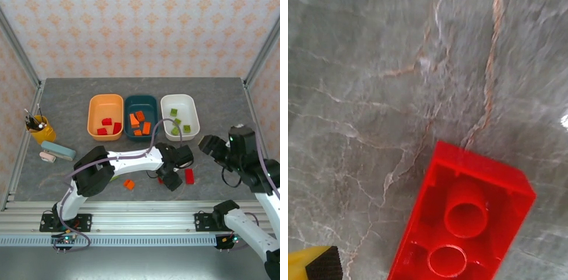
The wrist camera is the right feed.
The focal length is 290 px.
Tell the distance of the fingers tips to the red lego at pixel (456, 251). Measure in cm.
Around 0.3 centimeters.

